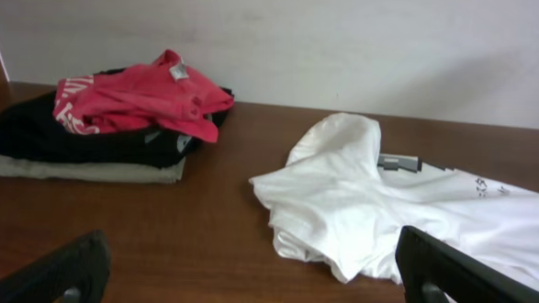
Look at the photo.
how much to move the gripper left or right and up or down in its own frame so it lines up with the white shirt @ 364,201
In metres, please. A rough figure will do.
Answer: Go 0.12 m right and 0.13 m down.
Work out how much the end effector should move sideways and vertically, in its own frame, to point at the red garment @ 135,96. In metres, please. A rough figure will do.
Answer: Move 0.16 m left and 0.05 m down.
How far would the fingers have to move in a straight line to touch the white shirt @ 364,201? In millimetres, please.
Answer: Distance is 256 mm.
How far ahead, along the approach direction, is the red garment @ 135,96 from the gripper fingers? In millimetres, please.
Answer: 316 mm along the approach axis.
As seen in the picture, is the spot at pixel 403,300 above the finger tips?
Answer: No.
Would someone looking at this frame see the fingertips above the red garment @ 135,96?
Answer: No.
